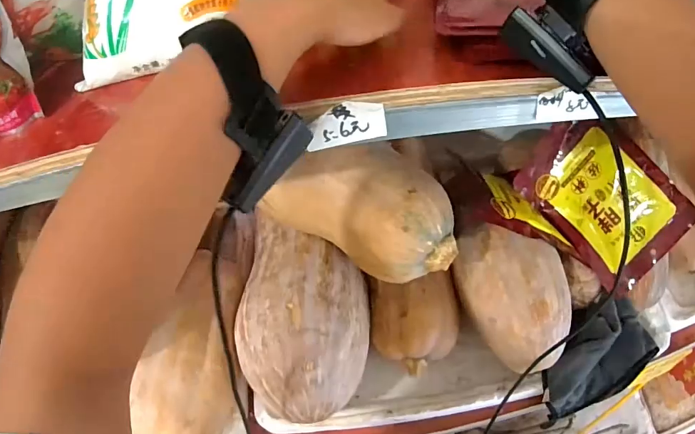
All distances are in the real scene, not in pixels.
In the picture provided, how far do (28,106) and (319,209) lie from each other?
30.3 centimetres

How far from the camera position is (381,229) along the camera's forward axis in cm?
40.4

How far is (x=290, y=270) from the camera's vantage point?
0.459 meters

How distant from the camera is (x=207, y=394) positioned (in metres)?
0.426

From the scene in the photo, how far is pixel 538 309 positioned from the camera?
43.7 centimetres

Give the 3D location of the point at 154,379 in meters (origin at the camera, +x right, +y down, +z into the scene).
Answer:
(-0.207, 0.174, 0.414)

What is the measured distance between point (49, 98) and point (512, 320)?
51.9 centimetres

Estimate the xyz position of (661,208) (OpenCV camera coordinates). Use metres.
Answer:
(0.407, -0.011, 0.463)

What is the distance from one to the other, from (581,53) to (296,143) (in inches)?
7.66

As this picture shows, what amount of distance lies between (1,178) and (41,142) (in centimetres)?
5.0

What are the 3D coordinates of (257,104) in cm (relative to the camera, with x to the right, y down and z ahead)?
(-4.5, -5.7, 21.3)

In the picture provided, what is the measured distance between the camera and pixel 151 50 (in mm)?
306

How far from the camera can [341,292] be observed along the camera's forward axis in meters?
0.473

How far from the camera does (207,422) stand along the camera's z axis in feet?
1.392

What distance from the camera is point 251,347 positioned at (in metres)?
0.437

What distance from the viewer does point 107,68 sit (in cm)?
30.9
